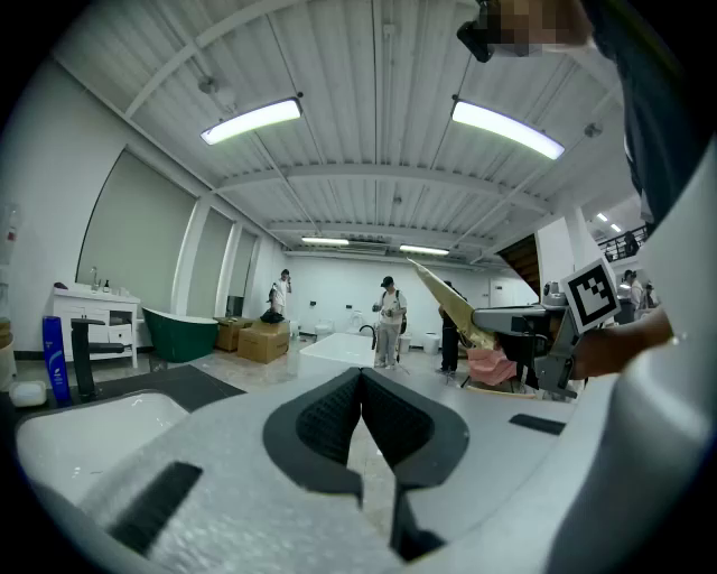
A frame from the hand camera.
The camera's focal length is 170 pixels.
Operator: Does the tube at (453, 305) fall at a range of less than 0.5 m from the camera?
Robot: yep
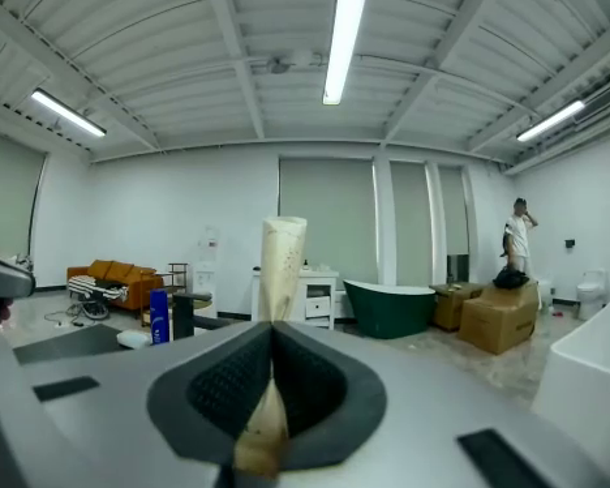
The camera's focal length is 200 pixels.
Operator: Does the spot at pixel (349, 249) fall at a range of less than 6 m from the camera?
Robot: yep
